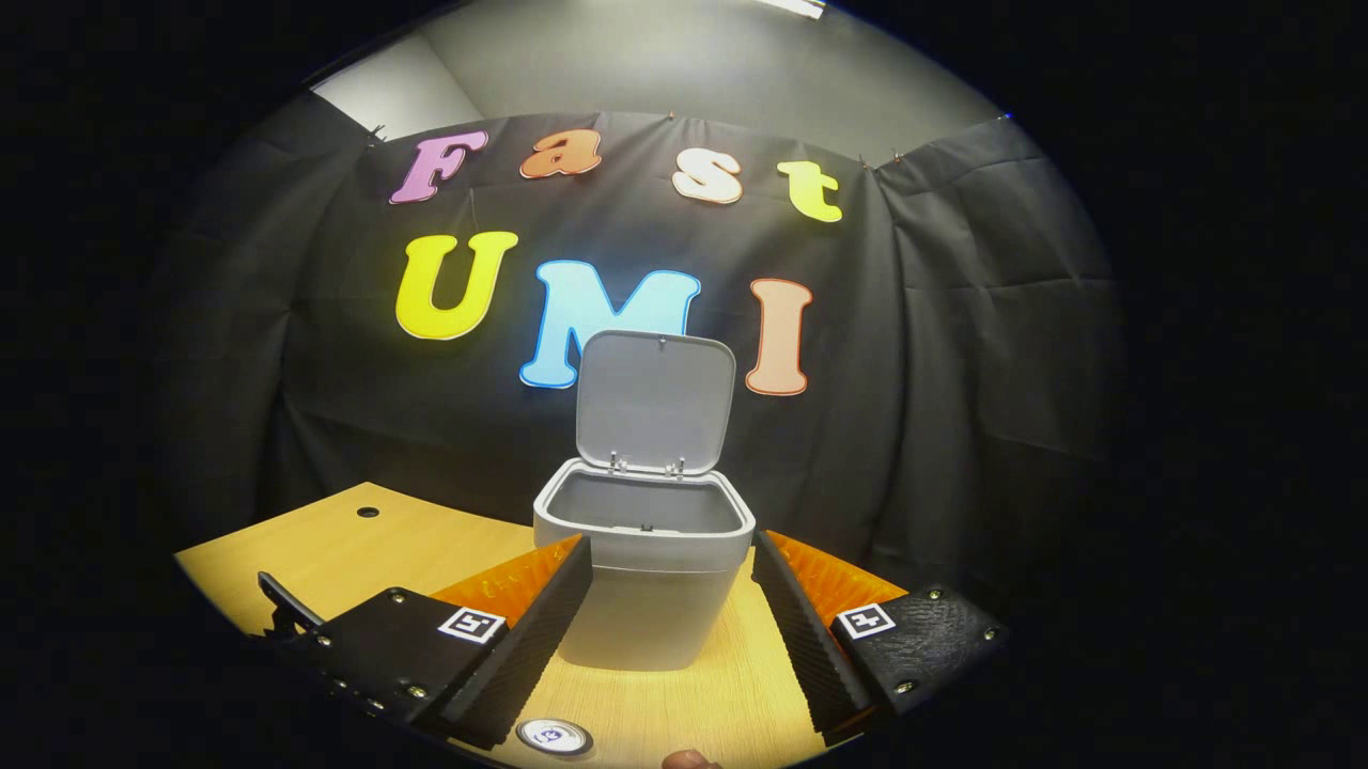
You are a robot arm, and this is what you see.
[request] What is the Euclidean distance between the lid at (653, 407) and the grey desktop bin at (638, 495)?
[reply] 0.137 m
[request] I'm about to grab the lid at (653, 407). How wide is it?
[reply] 0.195 m
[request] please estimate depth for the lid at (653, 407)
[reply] 0.423 m
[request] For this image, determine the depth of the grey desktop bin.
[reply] 0.434 m
